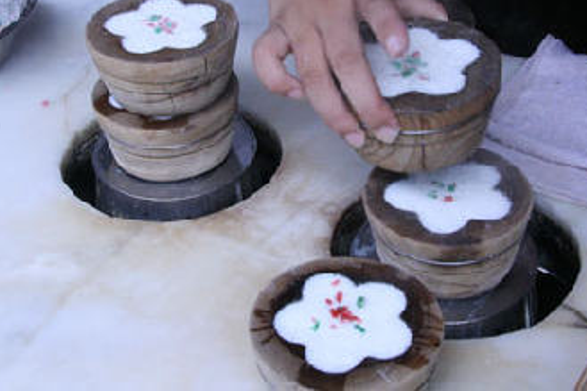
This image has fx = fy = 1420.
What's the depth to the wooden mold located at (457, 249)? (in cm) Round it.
88 cm

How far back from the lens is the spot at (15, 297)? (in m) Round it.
0.93 m

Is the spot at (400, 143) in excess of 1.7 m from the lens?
no

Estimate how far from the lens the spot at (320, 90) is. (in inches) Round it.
35 in

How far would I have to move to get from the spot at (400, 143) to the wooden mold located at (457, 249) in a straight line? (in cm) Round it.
7 cm

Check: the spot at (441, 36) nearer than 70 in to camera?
yes

